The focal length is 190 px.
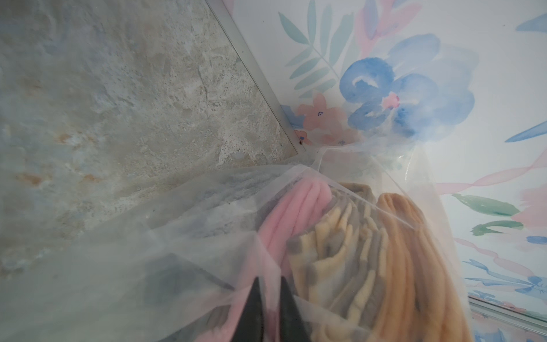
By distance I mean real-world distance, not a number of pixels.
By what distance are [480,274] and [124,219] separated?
0.779 metres

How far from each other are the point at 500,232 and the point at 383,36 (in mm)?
412

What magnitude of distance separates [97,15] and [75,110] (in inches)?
2.50

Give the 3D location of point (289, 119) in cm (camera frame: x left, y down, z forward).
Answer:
(-2.6, -8.2, 33.3)

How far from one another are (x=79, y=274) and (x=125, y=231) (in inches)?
1.36

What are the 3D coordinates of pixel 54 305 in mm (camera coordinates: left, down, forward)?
(141, 81, 122)

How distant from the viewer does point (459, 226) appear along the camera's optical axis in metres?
0.392

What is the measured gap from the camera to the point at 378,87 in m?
0.238

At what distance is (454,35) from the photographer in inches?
6.97

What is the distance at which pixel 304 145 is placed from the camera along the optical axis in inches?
14.22

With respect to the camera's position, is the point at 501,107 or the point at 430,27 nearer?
the point at 430,27

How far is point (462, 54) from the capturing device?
185 millimetres

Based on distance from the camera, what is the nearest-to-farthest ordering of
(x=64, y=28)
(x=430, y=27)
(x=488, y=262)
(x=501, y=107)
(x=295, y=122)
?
1. (x=64, y=28)
2. (x=430, y=27)
3. (x=501, y=107)
4. (x=295, y=122)
5. (x=488, y=262)

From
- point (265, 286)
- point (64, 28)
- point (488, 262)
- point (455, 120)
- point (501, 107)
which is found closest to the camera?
point (265, 286)

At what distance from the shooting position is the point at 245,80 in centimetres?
24.0

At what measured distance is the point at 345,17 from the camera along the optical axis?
0.195m

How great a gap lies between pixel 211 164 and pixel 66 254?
0.397 feet

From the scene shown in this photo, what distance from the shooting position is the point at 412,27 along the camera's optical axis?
0.601ft

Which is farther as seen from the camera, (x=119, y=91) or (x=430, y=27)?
(x=430, y=27)

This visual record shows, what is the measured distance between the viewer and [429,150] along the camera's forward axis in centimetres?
28.1

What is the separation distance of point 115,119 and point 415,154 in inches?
14.03

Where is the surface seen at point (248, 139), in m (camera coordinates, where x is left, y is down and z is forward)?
(0.032, -0.037, 0.242)

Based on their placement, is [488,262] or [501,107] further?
[488,262]
